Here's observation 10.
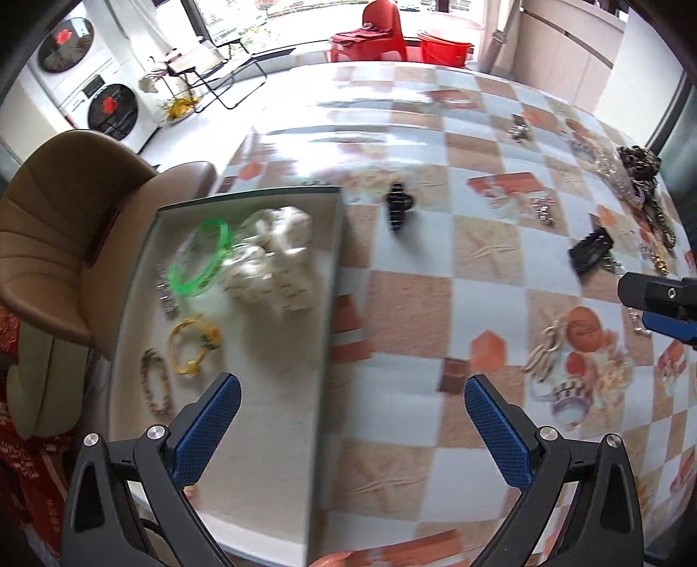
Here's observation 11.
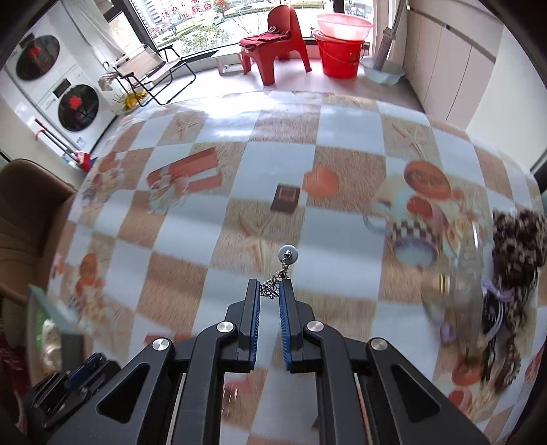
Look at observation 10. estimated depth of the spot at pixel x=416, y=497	15 cm
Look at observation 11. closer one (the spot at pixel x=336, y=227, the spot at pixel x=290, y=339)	The spot at pixel x=290, y=339
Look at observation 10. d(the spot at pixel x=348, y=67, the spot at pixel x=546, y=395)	52 cm
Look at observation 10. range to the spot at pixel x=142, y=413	18 cm
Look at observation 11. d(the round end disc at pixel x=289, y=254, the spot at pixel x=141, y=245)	15 cm
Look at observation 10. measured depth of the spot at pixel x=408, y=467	16 cm
